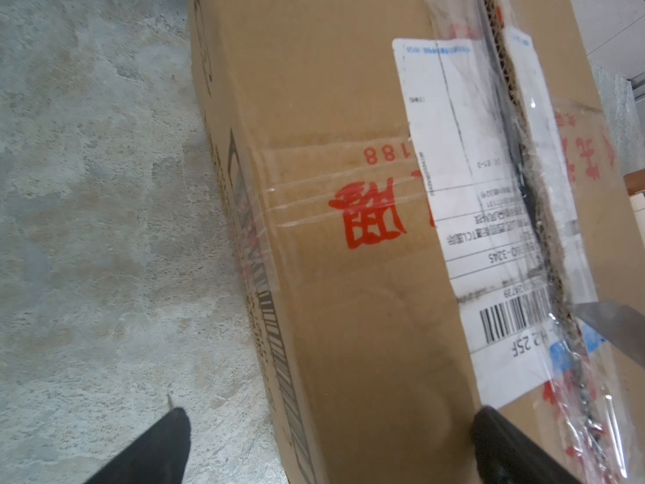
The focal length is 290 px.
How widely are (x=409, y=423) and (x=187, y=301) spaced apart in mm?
151

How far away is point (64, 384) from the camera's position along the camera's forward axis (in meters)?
0.155

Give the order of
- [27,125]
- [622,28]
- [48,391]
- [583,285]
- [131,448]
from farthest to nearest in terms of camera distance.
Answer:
[622,28] → [27,125] → [48,391] → [583,285] → [131,448]

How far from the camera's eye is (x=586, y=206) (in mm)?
130

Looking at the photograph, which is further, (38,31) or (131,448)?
(38,31)

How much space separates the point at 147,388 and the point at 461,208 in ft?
0.609

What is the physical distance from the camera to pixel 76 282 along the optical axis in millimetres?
166

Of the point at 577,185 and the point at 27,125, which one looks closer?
the point at 577,185

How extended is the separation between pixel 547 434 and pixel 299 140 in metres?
0.124

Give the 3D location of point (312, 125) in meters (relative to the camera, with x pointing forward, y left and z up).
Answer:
(0.091, 0.003, 0.033)

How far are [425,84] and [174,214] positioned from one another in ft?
0.528

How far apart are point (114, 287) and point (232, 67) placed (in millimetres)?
145

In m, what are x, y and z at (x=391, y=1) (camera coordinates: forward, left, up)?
(0.109, -0.025, 0.081)

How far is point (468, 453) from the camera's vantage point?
0.083 meters

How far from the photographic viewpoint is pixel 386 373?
0.081 m

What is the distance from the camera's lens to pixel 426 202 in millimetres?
98

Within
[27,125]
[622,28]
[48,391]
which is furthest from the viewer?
[622,28]

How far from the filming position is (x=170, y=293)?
181 mm

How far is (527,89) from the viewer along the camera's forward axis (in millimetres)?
117

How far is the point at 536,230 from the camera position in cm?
10.9

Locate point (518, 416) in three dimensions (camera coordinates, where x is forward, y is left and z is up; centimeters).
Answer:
(9.3, -6.5, -5.4)

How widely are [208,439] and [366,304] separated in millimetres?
152

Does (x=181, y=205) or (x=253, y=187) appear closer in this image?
(x=253, y=187)
